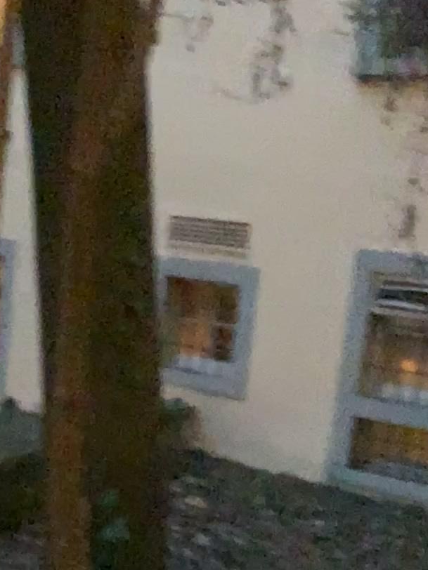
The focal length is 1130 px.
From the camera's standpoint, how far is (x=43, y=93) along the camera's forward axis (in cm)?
300

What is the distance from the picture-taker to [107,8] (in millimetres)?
3057

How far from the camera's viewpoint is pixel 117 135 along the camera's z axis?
3108mm

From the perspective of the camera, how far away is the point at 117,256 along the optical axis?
308 cm

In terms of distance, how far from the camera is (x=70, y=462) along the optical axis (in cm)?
185

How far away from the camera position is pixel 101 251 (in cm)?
308
